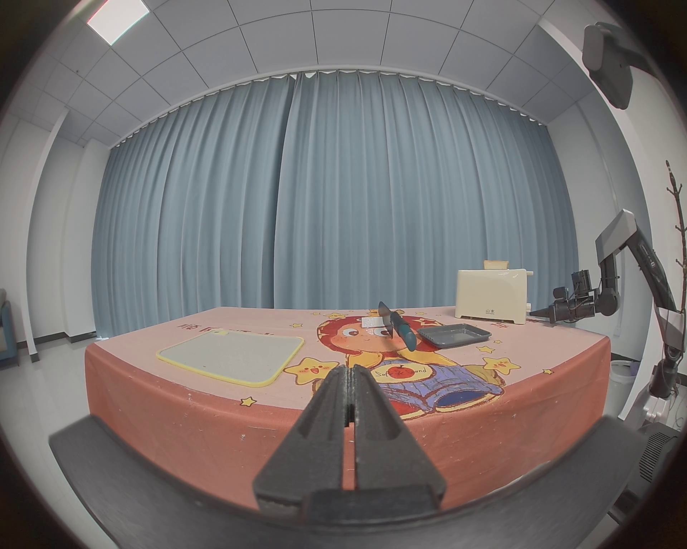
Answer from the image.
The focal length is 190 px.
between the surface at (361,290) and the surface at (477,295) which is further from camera The surface at (361,290).
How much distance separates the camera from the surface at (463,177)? About 122 cm.
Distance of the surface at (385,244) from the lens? About 123 cm.
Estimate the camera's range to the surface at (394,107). About 126 cm.
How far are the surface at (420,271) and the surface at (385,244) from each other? About 30 cm.
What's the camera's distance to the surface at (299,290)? About 123 cm.
